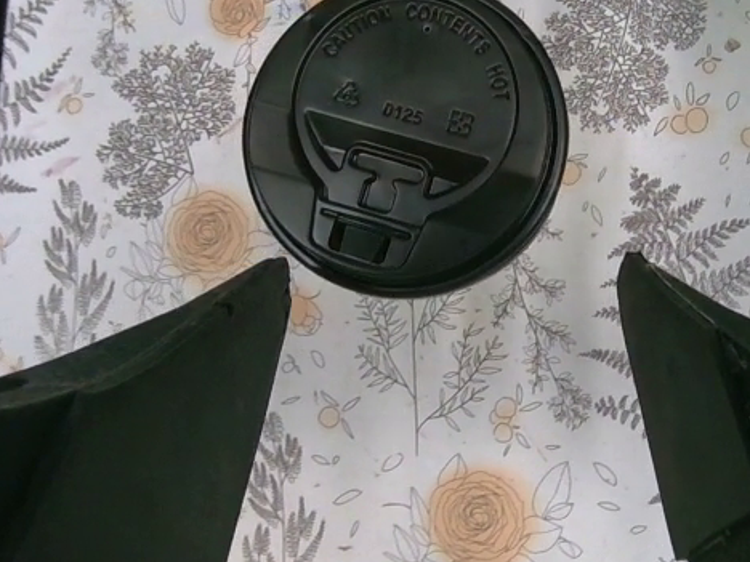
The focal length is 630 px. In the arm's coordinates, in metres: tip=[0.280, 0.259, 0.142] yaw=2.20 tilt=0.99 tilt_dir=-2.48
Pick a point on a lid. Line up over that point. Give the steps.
Lid: pixel (406, 156)
Where the gripper would land: (456, 273)
Offset right in the image ≈ -0.013 m
Offset up in the image ≈ 0.029 m
Image right, in the arm's axes = (cos(yaw), sin(yaw)) = (cos(2.20), sin(2.20)) = (-0.589, 0.808)
Image up, in the arm's axes = (-sin(yaw), cos(yaw)) = (-0.808, -0.589)
Move = offset right × image right + offset up × image up = -0.013 × (-0.589, 0.808) + 0.029 × (-0.808, -0.589) = (-0.016, -0.028) m
Target = tip + move = (0.280, 0.259) + (-0.016, -0.028) = (0.264, 0.231) m
Distance to move = √((-0.016)² + (-0.028)²) = 0.032 m
Already lined up (within 0.02 m)? 0.032 ≥ 0.02, so no
